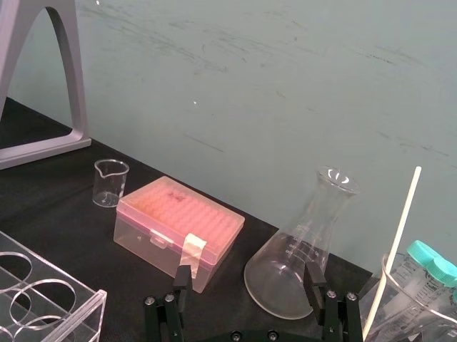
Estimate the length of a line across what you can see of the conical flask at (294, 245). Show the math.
Physical size ≈ 15.7 cm
Edge pixels: (269, 312), (325, 167)
Size in pixels = √((325 - 269)² + (312 - 167)²) = 155 px
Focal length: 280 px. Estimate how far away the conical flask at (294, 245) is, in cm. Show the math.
Distance = focal length × physical size / size in pixels = 280 × 15.7 / 155 = 28.4 cm
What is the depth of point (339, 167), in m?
0.627
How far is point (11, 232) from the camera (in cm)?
27.3
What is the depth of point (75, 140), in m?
0.436
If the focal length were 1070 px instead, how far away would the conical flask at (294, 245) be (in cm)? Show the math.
Distance = focal length × physical size / size in pixels = 1070 × 15.7 / 155 = 108.4 cm
